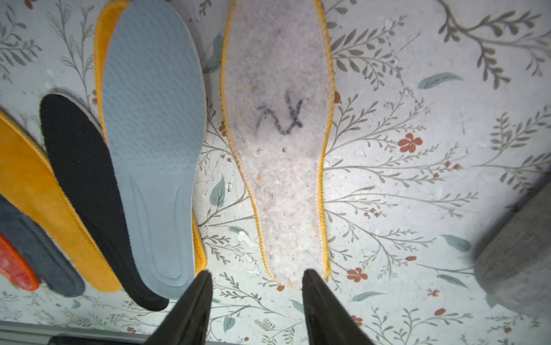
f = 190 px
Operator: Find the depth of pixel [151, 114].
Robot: 0.148 m
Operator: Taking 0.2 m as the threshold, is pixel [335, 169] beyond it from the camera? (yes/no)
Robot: no
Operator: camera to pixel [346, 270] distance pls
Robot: 0.184 m
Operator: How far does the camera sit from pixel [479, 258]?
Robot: 0.152 m
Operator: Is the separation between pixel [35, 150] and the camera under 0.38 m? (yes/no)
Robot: yes
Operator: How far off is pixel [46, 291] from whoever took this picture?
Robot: 0.302 m
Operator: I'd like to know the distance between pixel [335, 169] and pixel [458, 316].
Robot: 0.184 m
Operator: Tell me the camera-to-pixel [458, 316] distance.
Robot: 0.181 m
